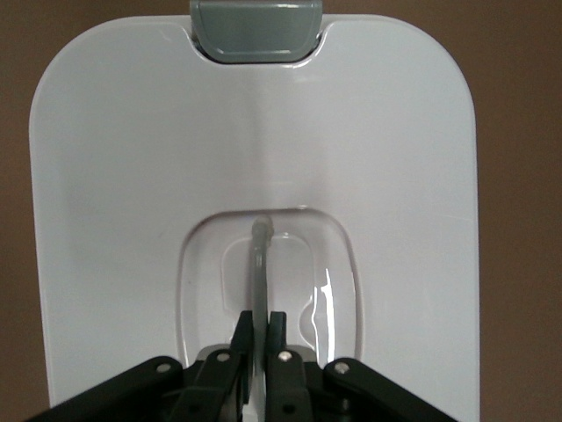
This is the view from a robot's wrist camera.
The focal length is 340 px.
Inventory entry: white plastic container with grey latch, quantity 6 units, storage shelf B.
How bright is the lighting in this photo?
The lighting is rather dim, with a few bright reflections on the glossy plastic.
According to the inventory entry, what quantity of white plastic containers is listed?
6 units
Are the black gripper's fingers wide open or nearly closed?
The gripper's fingers are nearly closed.
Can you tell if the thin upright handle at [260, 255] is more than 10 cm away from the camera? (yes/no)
yes
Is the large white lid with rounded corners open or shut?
Shut
